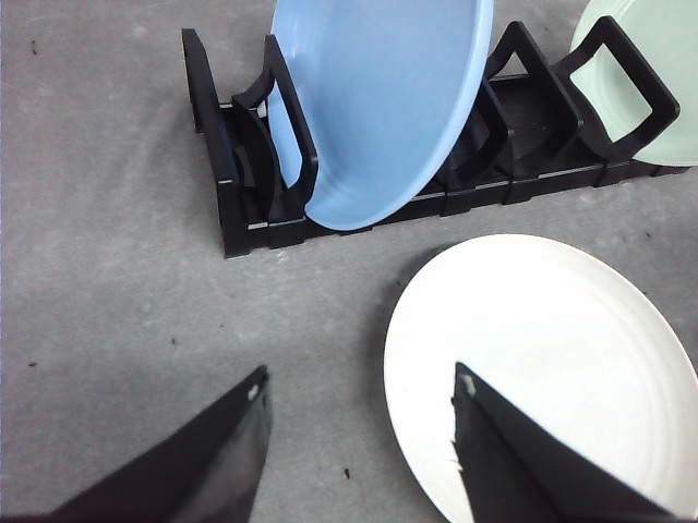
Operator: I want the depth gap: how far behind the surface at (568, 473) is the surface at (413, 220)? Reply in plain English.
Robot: The additional distance from the camera to the surface at (413, 220), beyond the surface at (568, 473), is 29.1cm.
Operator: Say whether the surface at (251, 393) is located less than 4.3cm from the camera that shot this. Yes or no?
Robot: no
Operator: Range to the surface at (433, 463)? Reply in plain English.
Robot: The range from the camera to the surface at (433, 463) is 27.7cm.
